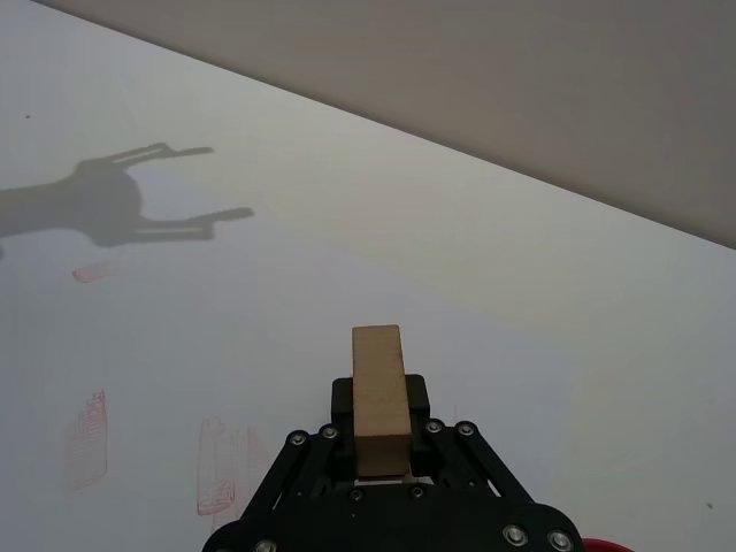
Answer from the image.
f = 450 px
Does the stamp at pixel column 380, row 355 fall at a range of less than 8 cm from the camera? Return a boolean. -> False
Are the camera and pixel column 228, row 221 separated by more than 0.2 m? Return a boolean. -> True
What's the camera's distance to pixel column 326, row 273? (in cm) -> 24.5
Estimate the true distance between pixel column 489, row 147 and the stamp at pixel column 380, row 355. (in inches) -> 10.7
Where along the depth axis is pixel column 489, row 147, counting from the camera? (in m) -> 0.377
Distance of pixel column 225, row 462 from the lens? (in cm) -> 16.4
